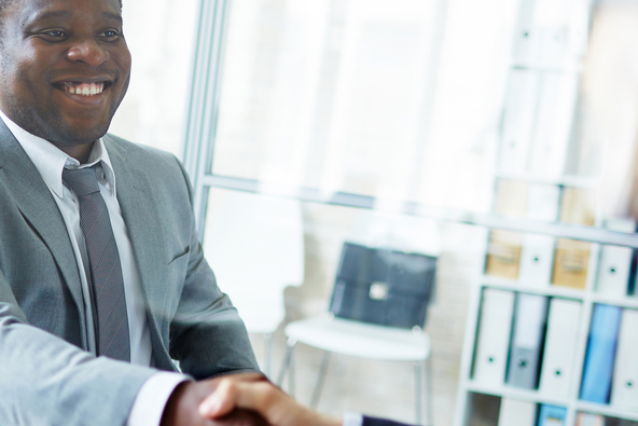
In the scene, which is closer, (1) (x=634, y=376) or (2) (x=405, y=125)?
(1) (x=634, y=376)

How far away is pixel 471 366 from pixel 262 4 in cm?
143

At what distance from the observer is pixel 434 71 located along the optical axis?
254cm

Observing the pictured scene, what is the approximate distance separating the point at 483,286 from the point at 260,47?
1.10 m

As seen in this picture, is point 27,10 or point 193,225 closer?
point 27,10

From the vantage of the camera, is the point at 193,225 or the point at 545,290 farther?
the point at 545,290

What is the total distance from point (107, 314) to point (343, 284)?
4.92 ft

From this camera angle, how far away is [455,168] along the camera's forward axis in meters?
2.48

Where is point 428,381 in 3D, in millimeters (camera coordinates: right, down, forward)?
(406, 632, 2726)

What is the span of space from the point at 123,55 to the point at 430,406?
179 cm

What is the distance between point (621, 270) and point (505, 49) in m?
0.79

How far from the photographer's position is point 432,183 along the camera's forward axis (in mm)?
2515

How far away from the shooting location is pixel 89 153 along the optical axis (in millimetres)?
1138

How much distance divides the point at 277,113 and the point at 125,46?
51.3 inches

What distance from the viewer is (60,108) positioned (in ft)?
3.55

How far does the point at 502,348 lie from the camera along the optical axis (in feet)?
8.02

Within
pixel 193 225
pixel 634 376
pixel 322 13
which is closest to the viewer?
pixel 193 225

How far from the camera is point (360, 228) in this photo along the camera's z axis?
98.0 inches

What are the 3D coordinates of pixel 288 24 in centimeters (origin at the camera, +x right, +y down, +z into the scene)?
(-11, -66, 253)

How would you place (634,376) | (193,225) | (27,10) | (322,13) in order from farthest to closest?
(322,13) → (634,376) → (193,225) → (27,10)

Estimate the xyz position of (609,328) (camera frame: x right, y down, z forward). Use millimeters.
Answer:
(873, 350, 2250)

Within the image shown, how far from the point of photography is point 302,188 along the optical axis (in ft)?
7.22

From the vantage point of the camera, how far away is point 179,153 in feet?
6.61
